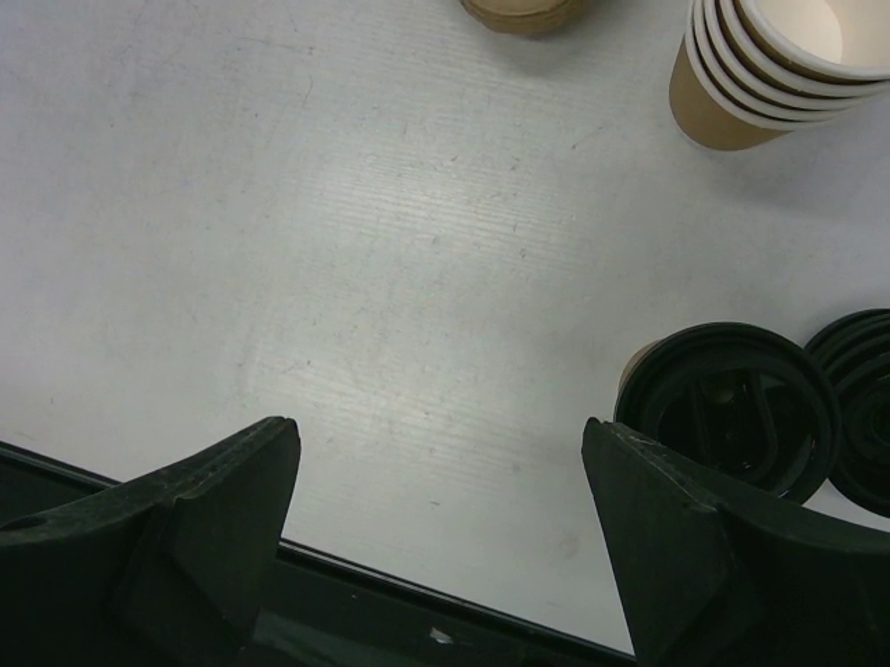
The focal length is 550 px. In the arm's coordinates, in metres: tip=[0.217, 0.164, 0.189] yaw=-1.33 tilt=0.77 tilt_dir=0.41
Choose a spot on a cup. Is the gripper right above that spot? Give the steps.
Cup: pixel (826, 40)
Where the gripper would land: (486, 327)
Gap right in the image ≈ 0.157 m
Gap up in the image ≈ 0.139 m
Image right, in the arm's axes = (cos(yaw), sin(yaw)) = (cos(-1.33), sin(-1.33)) = (0.238, -0.971)
Image up, in the arm's axes = (-sin(yaw), cos(yaw)) = (0.971, 0.238)
Move = gap right × image right + gap up × image up = 0.157 × (0.238, -0.971) + 0.139 × (0.971, 0.238) = (0.172, -0.119) m
New position = tip + move = (0.217, 0.164) + (0.172, -0.119) = (0.389, 0.045) m
Length of the move = √(0.172² + (-0.119)²) = 0.209 m
Lined up (within 0.02 m)? 0.209 ≥ 0.02, so no
